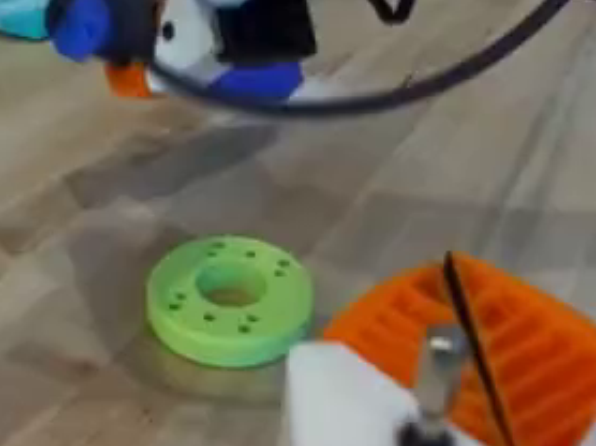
In reality, the lime-green disc near <228, 288> is eight centimetres wide.
